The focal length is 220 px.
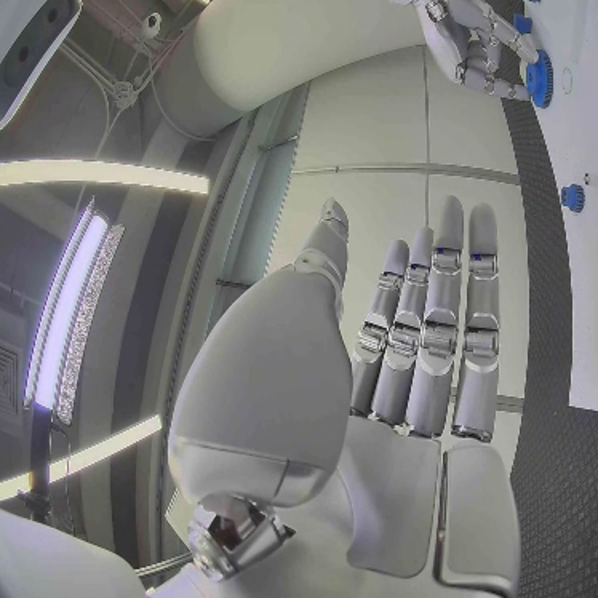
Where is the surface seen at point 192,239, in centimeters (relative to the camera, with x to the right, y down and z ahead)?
(-96.3, -42.1, 181.2)

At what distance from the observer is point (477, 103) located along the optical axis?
791mm

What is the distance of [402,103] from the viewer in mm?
1042

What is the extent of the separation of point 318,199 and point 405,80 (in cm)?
92.6

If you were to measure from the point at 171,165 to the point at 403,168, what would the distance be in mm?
2158

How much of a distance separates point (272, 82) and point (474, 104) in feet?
4.58

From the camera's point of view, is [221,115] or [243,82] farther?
[221,115]

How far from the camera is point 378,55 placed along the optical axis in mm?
1186

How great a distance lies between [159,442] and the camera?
1593 mm

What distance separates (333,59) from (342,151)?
599mm

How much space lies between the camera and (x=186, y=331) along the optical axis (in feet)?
6.05

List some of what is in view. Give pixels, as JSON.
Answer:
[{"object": "gear", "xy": [539, 79]}]

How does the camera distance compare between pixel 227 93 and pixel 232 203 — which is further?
pixel 232 203

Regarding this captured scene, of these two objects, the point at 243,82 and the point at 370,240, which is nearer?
the point at 370,240

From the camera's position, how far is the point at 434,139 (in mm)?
919

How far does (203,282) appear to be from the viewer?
193.3 centimetres

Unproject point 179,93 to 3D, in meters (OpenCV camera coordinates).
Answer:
(-1.093, -1.410, 1.432)

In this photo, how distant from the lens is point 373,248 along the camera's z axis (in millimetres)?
1023
